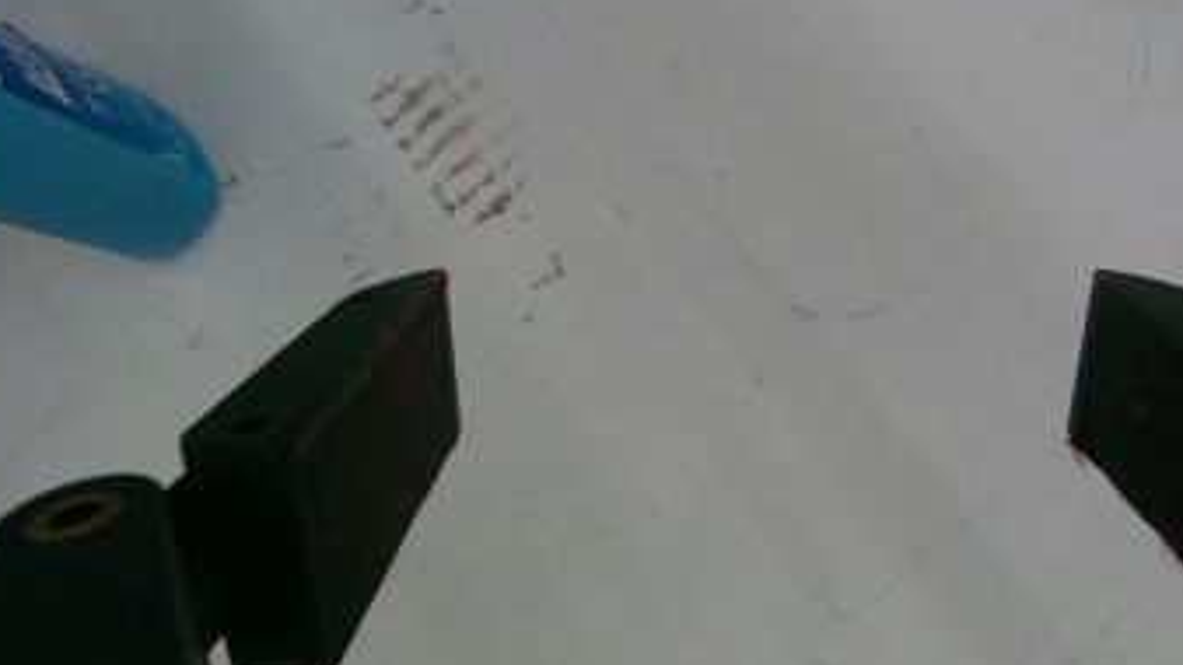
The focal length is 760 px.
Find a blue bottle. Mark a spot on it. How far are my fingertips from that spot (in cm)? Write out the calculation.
Where the fingertips would meet: at (752, 310), depth ≈ 11.2 cm
Blue bottle: at (82, 169), depth ≈ 24.6 cm
Forward = object depth − fingertip depth = 24.6 − 11.2 = 13.4 cm
Right of the fingertips ≈ -20.8 cm
Down from the fingertips ≈ -3.8 cm
Straight-line distance = √(forward² + right² + down²) = √(13.4² + (-20.8)² + (-3.8)²) = 25.0 cm
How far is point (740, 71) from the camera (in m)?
0.311
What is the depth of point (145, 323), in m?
0.300
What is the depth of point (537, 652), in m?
0.272
